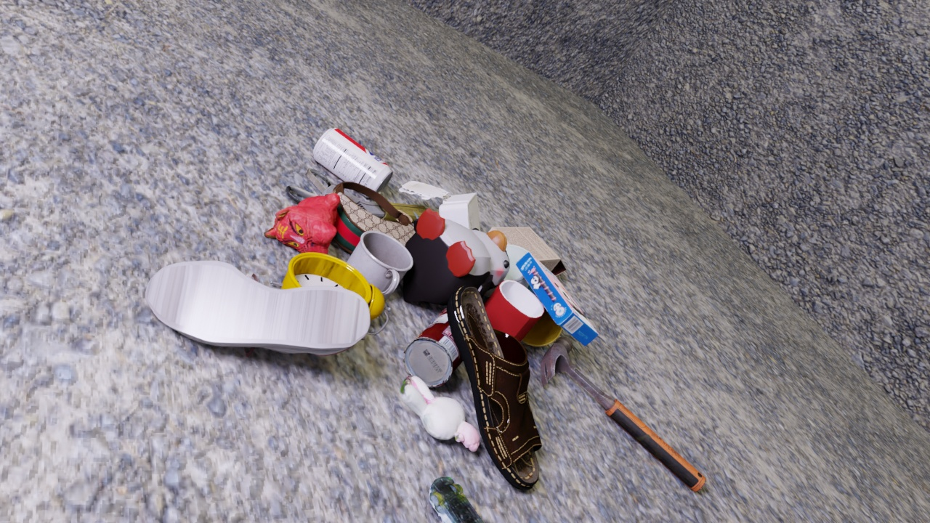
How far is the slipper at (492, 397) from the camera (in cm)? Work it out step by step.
Opposite edges: (473, 287), (529, 489)
True size across the line of sight ≈ 26.6 cm
Size in pixels = √((529 - 473)² + (489 - 287)²) = 210 px
Focal length ≈ 670 px
Distance = focal length · true size / size in pixels = 670 · 26.6 / 210 = 84.9 cm
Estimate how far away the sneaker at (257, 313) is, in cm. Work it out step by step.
Opposite edges: (147, 287), (366, 335)
True size across the line of sight ≈ 25.1 cm
Size in pixels = √((366 - 147)² + (335 - 287)²) = 224 px
Distance = focal length · true size / size in pixels = 670 · 25.1 / 224 = 75.1 cm
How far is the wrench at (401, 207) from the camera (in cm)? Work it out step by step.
Opposite edges: (327, 187), (418, 217)
True size across the line of sight ≈ 16.8 cm
Size in pixels = √((418 - 327)² + (217 - 187)²) = 96 px
Distance = focal length · true size / size in pixels = 670 · 16.8 / 96 = 117.2 cm
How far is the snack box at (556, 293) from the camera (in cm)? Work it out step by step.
Opposite edges: (523, 254), (588, 344)
True size across the line of sight ≈ 17.4 cm
Size in pixels = √((588 - 523)² + (344 - 254)²) = 111 px
Distance = focal length · true size / size in pixels = 670 · 17.4 / 111 = 105.0 cm
